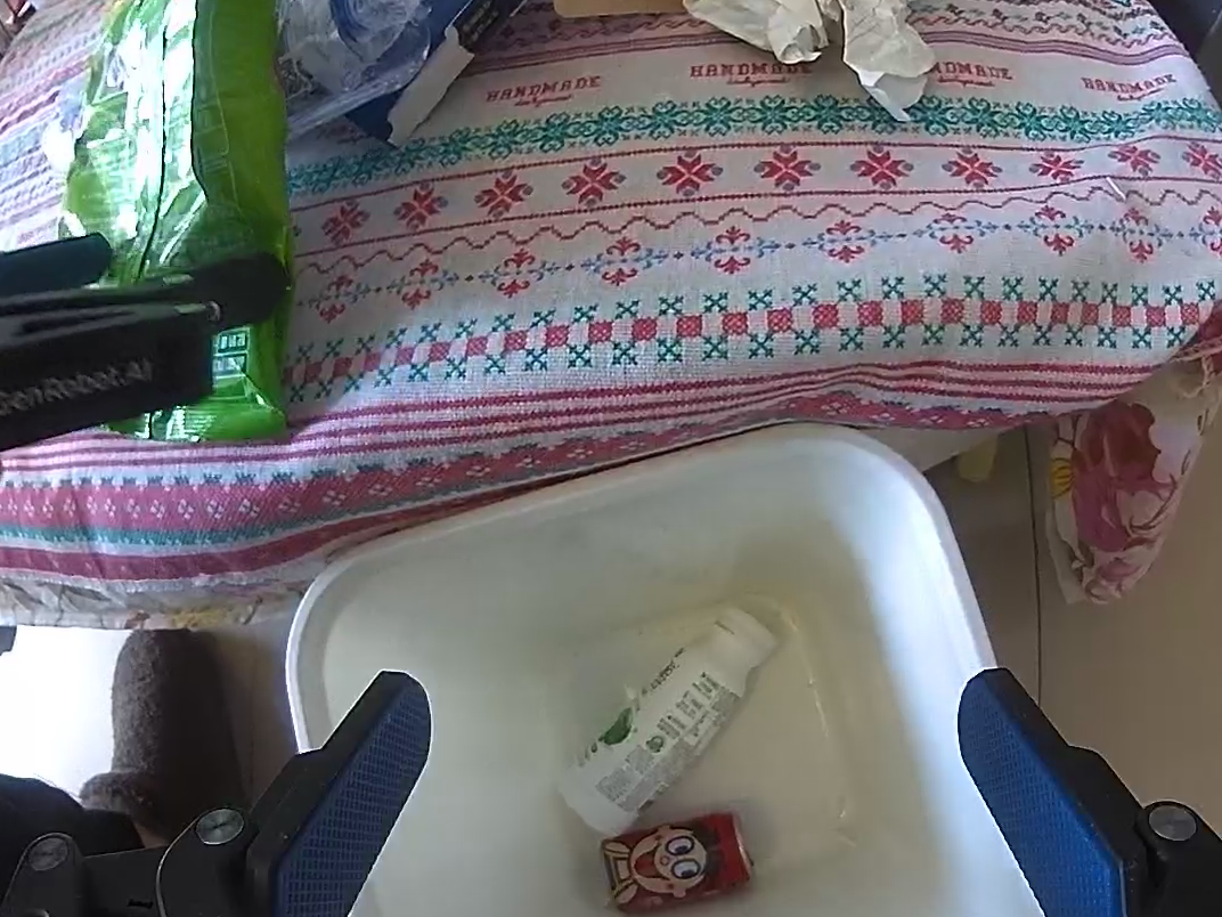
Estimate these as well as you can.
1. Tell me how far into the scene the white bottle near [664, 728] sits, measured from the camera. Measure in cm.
I'd estimate 39.8 cm.
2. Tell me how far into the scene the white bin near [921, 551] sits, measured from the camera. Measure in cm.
I'd estimate 21.3 cm.
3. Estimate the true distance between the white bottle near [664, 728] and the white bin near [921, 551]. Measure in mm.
Somewhere around 239 mm.
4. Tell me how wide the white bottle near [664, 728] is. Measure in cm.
I'd say 5.3 cm.
